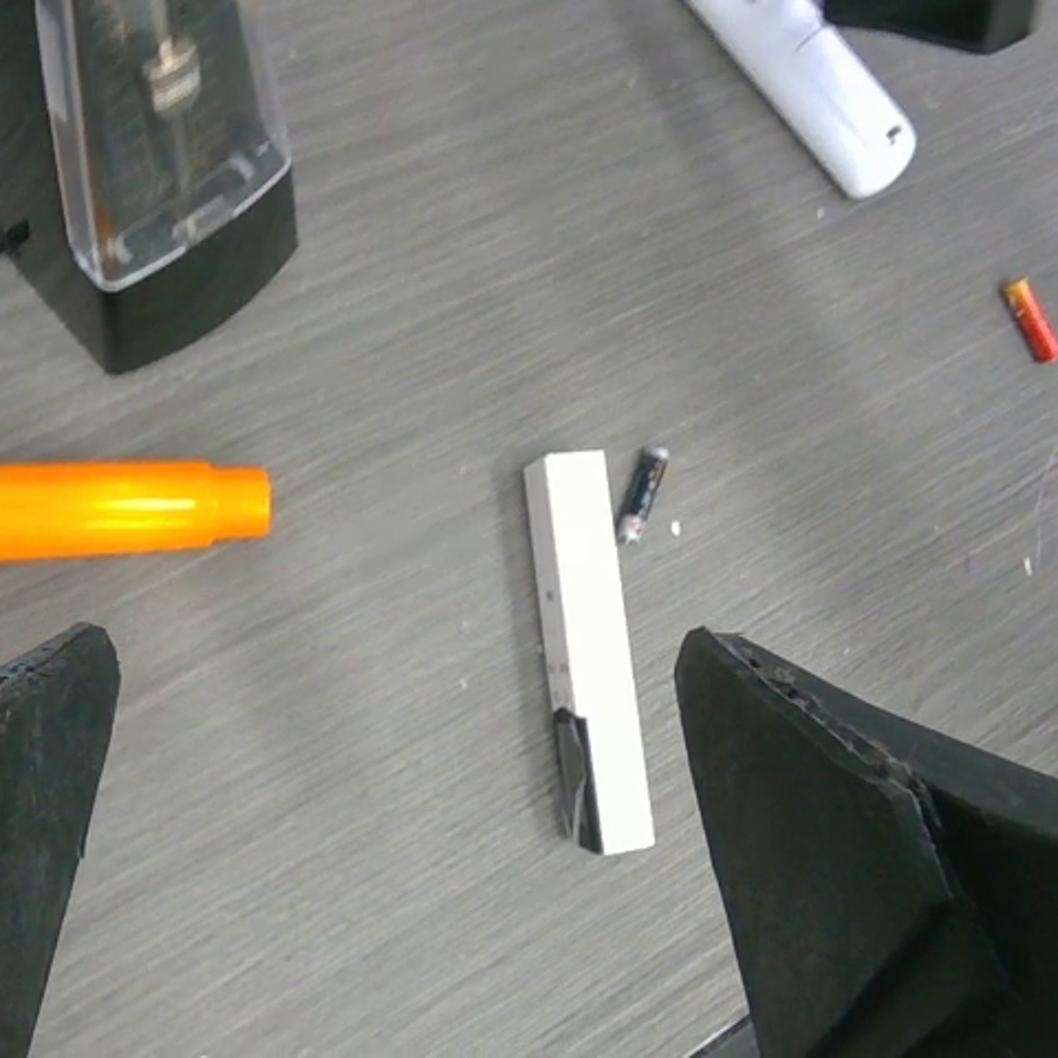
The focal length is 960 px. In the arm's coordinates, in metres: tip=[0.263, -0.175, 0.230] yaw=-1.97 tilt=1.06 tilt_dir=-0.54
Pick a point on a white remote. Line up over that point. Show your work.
White remote: pixel (790, 49)
Where the gripper would land: (276, 679)
Offset right in the picture ≈ 0.222 m
Offset up in the picture ≈ 0.285 m
Picture right, in the arm's axes = (cos(yaw), sin(yaw)) = (cos(-1.97), sin(-1.97)) = (-0.389, -0.921)
Picture up, in the arm's axes = (-sin(yaw), cos(yaw)) = (0.921, -0.389)
Move = offset right × picture right + offset up × picture up = 0.222 × (-0.389, -0.921) + 0.285 × (0.921, -0.389) = (0.176, -0.315) m
Goal = tip + move = (0.263, -0.175) + (0.176, -0.315) = (0.439, -0.490) m
Length of the move = √(0.176² + (-0.315)²) = 0.361 m
Already lined up (within 0.02 m)? 0.361 ≥ 0.02, so no
